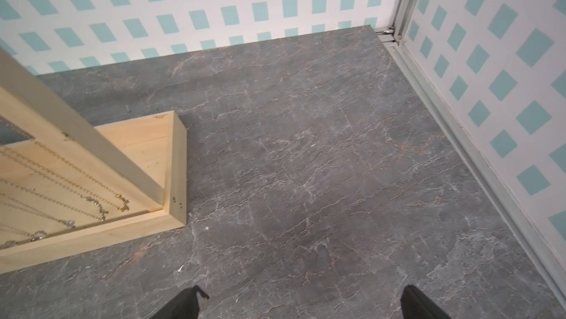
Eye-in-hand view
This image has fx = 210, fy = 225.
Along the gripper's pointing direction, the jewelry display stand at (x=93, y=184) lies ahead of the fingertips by 4.3 inches.
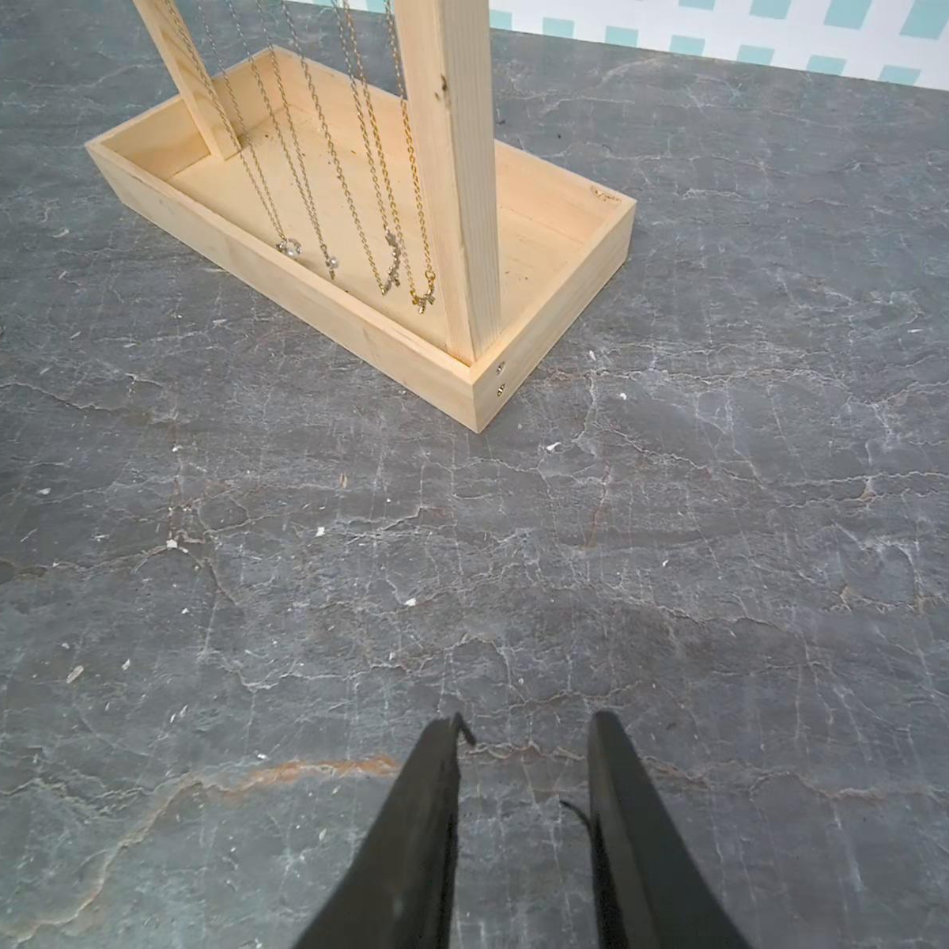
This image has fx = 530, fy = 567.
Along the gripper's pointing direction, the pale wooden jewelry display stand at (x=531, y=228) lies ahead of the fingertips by 12.2 inches.
